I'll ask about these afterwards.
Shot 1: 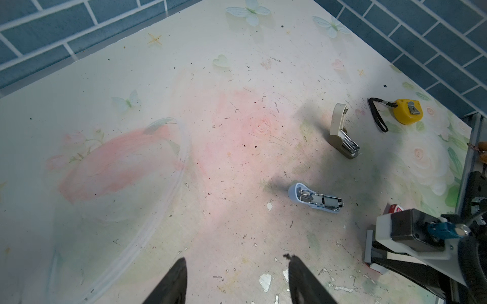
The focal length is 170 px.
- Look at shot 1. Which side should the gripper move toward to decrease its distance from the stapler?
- Right.
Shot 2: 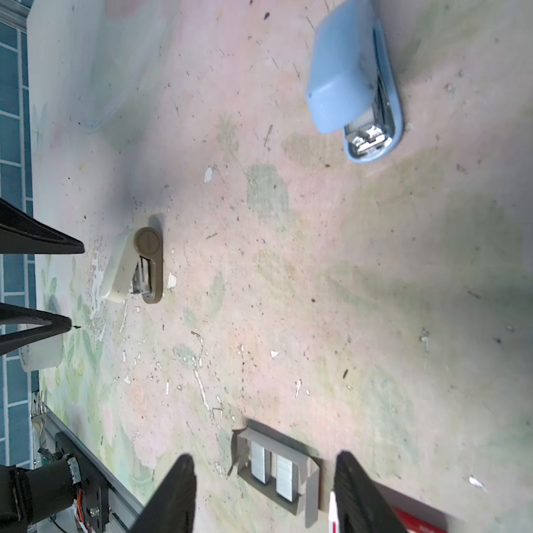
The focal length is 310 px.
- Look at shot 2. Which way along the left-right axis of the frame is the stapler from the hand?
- Left.
